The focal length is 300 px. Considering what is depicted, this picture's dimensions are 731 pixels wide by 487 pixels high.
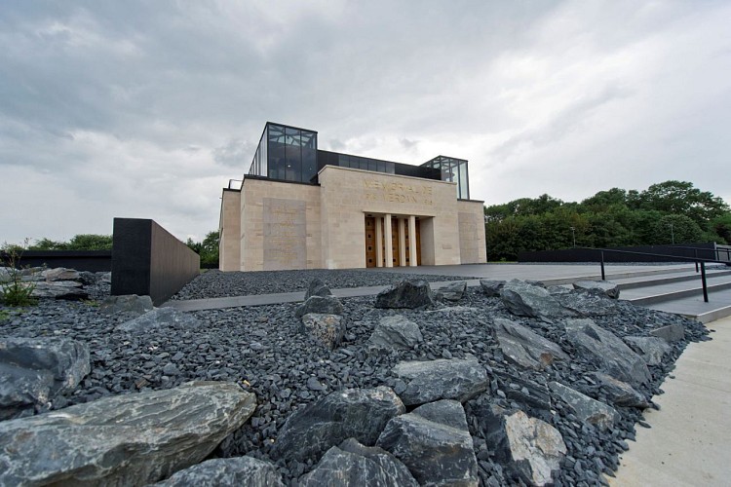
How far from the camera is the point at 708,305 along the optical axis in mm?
5141

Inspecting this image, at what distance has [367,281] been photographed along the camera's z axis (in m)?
8.05

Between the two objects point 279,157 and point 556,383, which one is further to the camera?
point 279,157

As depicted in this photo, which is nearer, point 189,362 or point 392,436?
point 392,436

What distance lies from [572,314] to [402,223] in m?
18.1

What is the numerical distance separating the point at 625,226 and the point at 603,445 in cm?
5085

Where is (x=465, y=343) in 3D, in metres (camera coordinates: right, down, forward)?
(0.99, 0.99, 2.99)

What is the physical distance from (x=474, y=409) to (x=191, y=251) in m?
11.7

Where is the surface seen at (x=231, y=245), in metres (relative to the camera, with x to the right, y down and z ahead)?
(-8.57, 0.16, 19.33)

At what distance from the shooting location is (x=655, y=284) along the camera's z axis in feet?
22.7

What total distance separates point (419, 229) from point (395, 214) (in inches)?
128

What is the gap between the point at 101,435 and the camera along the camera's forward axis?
1367mm

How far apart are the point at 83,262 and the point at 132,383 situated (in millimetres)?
14378

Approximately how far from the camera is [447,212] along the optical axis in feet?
72.4

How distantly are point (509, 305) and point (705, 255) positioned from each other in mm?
22715

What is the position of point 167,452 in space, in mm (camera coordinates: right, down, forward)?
(-959, 1011, 1461)

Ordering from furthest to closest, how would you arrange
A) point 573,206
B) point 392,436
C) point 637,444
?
point 573,206, point 637,444, point 392,436

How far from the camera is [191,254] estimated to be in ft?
37.3

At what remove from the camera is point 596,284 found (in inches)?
202

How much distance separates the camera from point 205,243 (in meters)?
48.0

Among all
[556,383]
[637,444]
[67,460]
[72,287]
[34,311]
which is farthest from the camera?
[72,287]

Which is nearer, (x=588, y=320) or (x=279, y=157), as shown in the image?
(x=588, y=320)

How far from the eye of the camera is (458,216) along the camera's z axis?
24.2m
